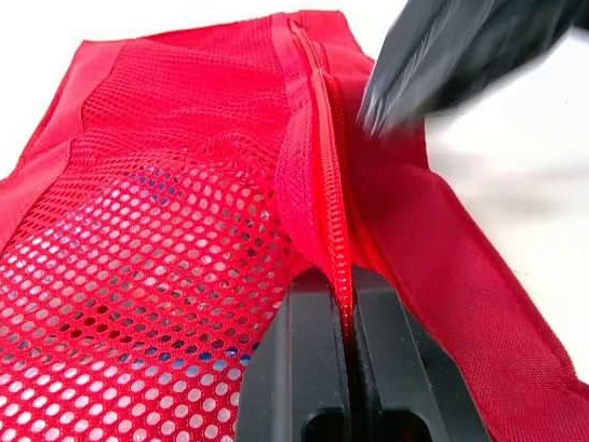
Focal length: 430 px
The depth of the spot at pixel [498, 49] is 4 inches.
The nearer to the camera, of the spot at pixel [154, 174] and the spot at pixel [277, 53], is the spot at pixel [154, 174].
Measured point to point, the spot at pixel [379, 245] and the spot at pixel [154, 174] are 3 inches apart.
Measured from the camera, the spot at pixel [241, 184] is 5 inches away.
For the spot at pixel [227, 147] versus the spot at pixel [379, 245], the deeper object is the spot at pixel [227, 147].
